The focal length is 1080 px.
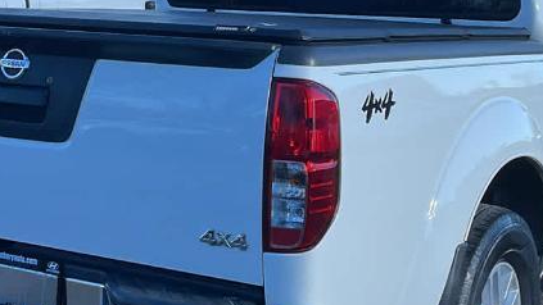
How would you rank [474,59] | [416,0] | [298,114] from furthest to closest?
[416,0] > [474,59] > [298,114]

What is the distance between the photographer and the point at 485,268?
3.58 m

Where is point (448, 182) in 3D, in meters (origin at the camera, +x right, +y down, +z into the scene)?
(0.55, 0.09, 3.34)

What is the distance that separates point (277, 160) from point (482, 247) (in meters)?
1.03

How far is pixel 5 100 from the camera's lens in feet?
10.7

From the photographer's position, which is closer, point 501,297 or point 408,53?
point 408,53

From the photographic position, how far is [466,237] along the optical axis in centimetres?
351

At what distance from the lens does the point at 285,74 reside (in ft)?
9.20

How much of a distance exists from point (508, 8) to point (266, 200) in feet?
6.56

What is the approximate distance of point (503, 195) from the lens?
420 centimetres

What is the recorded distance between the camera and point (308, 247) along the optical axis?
2850 mm

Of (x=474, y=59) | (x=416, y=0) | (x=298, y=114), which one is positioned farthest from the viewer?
(x=416, y=0)

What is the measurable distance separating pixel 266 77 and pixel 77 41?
25.0 inches

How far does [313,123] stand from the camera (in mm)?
2797

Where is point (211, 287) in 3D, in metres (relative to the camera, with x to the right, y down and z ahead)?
(-0.17, 0.38, 3.01)

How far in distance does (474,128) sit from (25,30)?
1458 millimetres

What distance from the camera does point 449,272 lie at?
11.2 ft

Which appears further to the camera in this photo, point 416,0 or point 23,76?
point 416,0

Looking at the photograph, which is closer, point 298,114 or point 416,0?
point 298,114

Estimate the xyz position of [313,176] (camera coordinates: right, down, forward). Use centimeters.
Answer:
(11, 6, 282)

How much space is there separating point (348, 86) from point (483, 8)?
182cm

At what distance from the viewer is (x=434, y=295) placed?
131 inches

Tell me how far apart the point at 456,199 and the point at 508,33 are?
3.32ft
